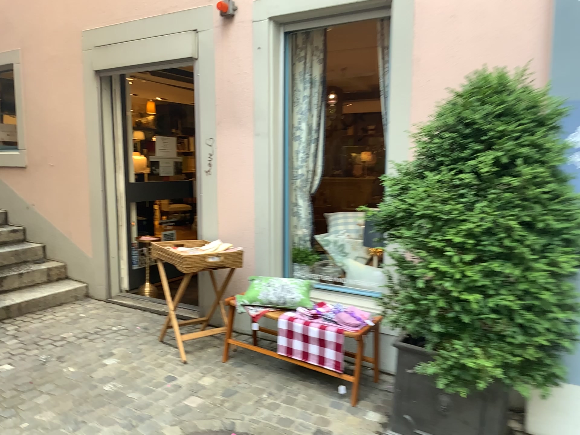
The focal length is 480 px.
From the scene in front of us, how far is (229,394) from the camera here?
2.86 meters

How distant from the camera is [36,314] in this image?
4.27 meters

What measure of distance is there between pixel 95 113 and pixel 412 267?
3678 millimetres

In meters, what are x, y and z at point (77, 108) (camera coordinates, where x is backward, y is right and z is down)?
(-4.82, -2.07, -1.09)

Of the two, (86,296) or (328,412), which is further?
(86,296)

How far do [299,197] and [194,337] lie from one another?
1333mm

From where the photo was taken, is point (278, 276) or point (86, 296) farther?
point (86, 296)

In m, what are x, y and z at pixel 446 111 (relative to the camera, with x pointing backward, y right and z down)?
(-2.20, 0.73, -0.49)

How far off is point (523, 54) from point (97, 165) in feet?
12.3

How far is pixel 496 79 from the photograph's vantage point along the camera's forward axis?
6.98 ft

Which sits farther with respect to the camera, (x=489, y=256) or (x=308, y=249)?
(x=308, y=249)

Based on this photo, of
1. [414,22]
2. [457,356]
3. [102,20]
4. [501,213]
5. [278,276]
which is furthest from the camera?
[102,20]

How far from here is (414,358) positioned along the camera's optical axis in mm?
2445

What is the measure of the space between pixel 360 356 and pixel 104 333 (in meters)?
2.07

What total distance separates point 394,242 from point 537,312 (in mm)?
693

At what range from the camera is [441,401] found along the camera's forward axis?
2350mm

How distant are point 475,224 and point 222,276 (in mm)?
2480

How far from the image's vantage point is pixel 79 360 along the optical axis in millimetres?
3299

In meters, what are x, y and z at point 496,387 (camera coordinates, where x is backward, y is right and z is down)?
(-2.20, 0.96, 0.77)

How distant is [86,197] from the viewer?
4797 millimetres

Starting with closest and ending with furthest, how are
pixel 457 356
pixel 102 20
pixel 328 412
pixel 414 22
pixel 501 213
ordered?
pixel 501 213, pixel 457 356, pixel 328 412, pixel 414 22, pixel 102 20

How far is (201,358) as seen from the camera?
11.1 feet

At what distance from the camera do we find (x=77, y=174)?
16.2 ft
